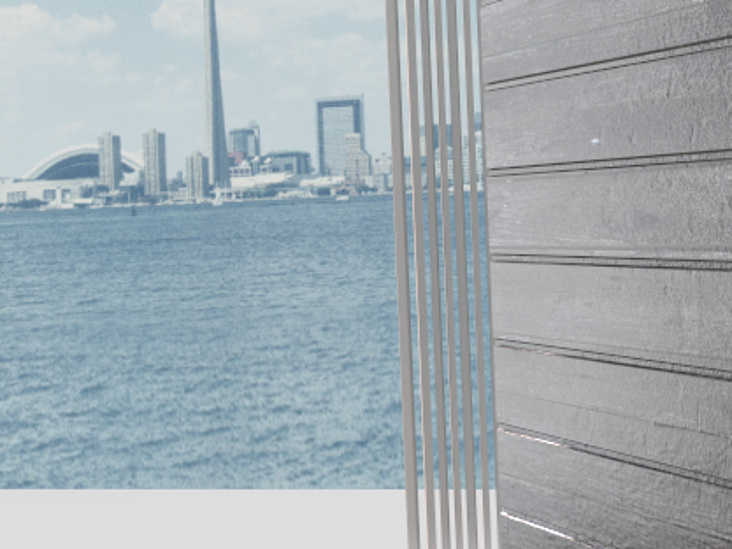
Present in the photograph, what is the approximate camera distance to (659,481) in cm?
199

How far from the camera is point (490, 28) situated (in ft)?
7.61

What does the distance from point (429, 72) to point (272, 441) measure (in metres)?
29.7

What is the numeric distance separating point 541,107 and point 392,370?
29.8 m

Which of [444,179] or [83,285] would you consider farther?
[83,285]

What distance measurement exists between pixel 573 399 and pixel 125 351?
101 ft

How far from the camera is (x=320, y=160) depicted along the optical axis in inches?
1254

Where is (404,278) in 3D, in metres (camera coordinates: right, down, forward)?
(0.07, 0.01, 2.81)

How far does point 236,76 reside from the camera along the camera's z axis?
32.0 m

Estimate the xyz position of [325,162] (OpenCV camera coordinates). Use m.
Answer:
(-0.83, -2.29, 31.83)

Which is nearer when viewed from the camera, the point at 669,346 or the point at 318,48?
the point at 669,346

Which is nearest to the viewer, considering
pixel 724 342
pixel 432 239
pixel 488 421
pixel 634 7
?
pixel 724 342

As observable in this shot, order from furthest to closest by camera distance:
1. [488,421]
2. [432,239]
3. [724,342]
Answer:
[488,421], [432,239], [724,342]

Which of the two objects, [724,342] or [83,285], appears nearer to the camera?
[724,342]

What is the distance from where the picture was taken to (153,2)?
32113 millimetres

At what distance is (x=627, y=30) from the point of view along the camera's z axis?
199 cm

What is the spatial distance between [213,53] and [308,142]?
8.91 ft

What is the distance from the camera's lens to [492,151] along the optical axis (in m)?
2.34

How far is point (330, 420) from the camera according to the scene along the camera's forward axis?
105ft

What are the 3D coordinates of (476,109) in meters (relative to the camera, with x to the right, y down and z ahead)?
(2.16, -3.27, 31.41)

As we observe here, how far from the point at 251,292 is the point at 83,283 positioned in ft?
12.0

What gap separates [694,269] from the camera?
1900 mm

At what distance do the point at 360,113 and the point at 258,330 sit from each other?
4917 millimetres
